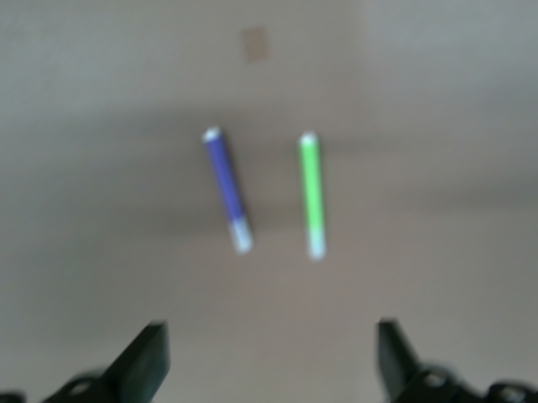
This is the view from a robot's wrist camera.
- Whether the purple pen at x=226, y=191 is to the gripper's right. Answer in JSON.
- {"estimate": false}
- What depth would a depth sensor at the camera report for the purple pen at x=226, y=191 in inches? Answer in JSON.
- {"estimate_in": 14.5}
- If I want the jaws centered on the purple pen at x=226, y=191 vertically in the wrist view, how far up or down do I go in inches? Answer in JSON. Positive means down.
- {"down_in": -1.9}
